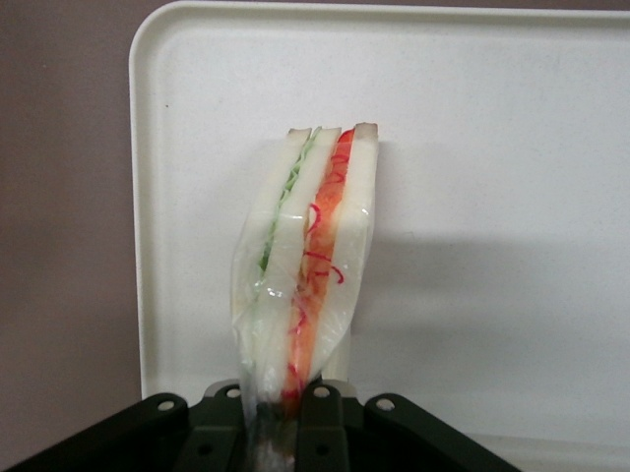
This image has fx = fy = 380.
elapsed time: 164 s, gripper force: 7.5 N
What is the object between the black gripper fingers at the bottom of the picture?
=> It is a sandwich in clear plastic wrap.
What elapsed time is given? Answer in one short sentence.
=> The elapsed time is 164 s.
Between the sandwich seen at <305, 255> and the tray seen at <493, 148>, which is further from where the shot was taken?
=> the tray
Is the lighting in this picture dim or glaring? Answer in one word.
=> Dim
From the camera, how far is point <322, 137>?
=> 19.4 cm
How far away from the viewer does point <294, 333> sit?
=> 13.1 cm
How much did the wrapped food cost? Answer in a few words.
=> Can't tell from the photo.
